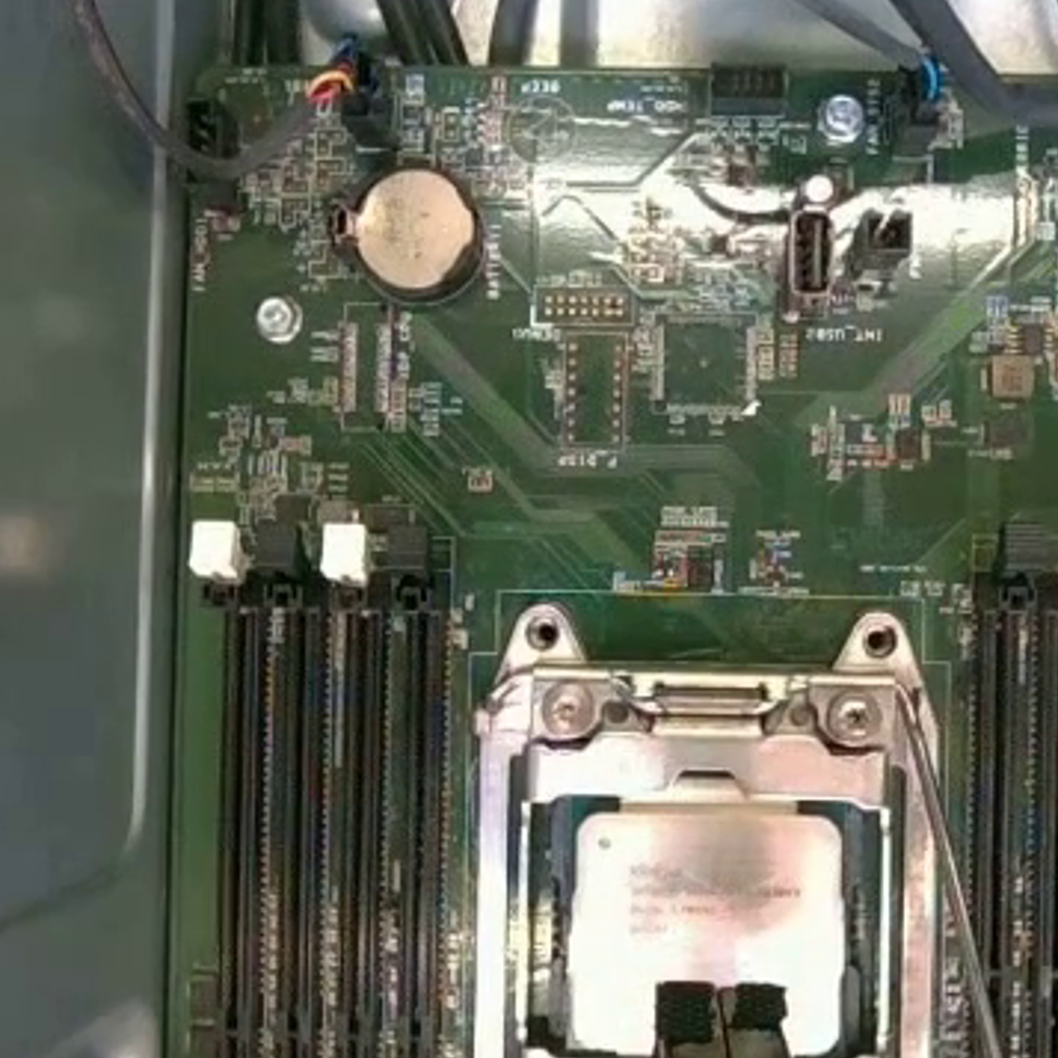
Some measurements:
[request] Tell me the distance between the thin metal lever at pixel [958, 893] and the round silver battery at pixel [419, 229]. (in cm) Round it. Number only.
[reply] 14
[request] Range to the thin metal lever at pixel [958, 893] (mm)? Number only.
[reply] 192
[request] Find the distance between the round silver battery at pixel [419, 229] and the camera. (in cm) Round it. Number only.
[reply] 19
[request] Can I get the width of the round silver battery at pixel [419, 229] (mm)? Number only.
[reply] 25
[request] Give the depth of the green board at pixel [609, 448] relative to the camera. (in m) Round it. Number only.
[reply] 0.20
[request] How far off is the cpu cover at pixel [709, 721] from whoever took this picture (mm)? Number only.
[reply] 191
